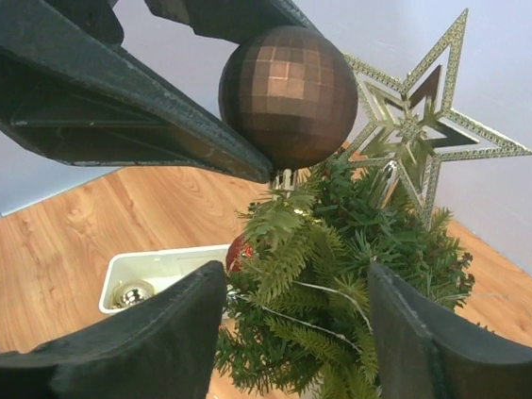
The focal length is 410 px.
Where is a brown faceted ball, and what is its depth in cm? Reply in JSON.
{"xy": [288, 82], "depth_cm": 12.2}
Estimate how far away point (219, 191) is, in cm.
77.7
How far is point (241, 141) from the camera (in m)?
0.13
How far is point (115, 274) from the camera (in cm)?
58.4
